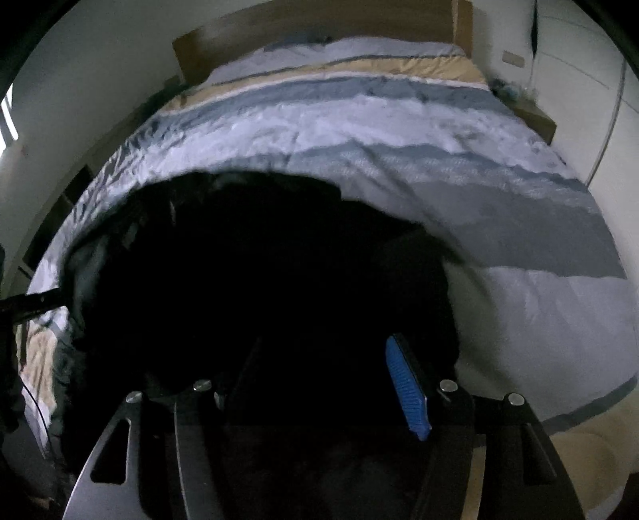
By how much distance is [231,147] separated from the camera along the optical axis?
493 millimetres

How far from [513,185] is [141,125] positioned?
4.874ft

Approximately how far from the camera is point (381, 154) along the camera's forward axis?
38.4 cm

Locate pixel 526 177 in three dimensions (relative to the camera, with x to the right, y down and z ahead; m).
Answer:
(0.370, -0.173, 0.316)

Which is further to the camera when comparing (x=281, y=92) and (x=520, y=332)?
(x=281, y=92)

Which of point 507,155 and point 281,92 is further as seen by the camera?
point 281,92

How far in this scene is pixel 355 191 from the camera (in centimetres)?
33.8

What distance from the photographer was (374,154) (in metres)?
0.386

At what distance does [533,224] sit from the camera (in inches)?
10.12

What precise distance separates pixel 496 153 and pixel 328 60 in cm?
96.2

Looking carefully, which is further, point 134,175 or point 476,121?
point 134,175

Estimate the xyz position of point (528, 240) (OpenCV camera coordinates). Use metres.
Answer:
(0.269, -0.041, 0.244)

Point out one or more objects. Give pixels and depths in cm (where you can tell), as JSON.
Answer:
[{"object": "striped duvet", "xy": [399, 132], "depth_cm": 42.5}, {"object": "wooden headboard", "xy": [319, 24]}, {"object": "jacket", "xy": [248, 280]}]

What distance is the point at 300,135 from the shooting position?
0.468 m

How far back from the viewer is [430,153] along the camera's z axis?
368mm

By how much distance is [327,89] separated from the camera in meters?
0.665

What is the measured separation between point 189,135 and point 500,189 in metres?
0.856

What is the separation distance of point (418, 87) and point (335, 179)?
0.633 meters
